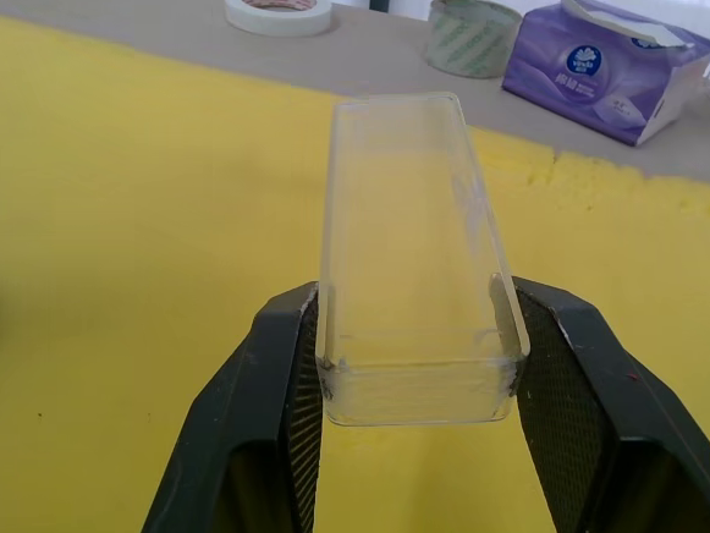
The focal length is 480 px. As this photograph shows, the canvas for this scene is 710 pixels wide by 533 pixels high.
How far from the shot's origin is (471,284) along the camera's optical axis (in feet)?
0.310

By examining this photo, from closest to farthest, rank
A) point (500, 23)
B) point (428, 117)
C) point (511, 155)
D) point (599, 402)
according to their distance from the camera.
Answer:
1. point (599, 402)
2. point (428, 117)
3. point (511, 155)
4. point (500, 23)

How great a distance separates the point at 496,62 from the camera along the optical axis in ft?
1.289

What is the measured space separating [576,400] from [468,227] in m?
0.051

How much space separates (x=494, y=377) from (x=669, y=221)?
0.228m

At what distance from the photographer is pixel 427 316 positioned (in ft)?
0.296

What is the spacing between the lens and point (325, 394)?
0.086 metres

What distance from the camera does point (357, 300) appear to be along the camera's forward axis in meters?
0.095

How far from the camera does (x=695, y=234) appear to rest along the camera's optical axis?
0.804 ft

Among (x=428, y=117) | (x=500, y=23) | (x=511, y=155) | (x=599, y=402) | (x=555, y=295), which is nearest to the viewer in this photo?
(x=599, y=402)

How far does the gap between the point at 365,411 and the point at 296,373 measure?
26 millimetres

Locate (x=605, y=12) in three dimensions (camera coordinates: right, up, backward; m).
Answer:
(0.184, 0.186, -0.337)

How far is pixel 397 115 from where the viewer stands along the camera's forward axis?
14.3cm

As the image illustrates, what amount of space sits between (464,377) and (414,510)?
5.7 centimetres

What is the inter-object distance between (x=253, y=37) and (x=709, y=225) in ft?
1.200

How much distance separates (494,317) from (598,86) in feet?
1.024

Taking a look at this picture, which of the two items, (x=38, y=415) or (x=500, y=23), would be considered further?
(x=500, y=23)

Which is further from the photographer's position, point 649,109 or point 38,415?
point 649,109

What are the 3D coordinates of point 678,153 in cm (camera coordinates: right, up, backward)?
(22.9, 8.0, -32.5)

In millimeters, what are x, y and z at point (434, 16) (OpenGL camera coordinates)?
(67, 210, -393)

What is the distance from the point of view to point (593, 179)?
0.899 feet

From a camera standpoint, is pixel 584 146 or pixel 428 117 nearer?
pixel 428 117

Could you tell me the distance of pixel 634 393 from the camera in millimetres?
61
